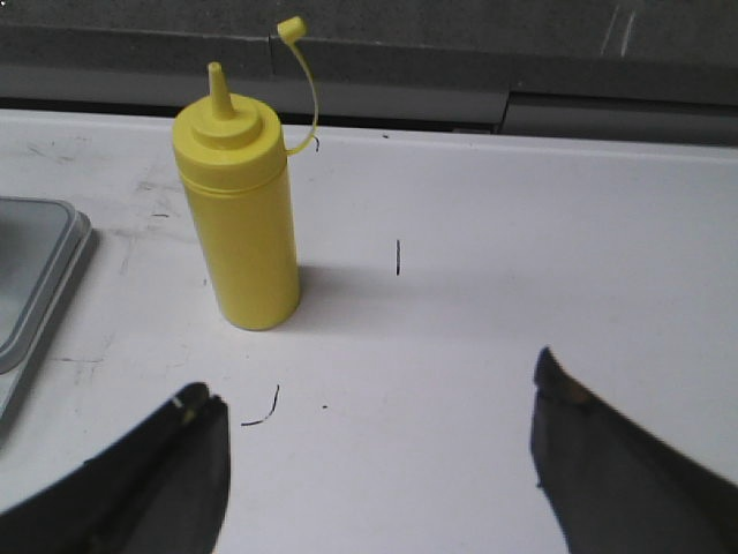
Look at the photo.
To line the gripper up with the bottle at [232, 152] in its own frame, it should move 75 millimeters to the left and 20 millimeters up.
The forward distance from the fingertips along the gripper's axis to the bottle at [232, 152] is 203 millimeters.
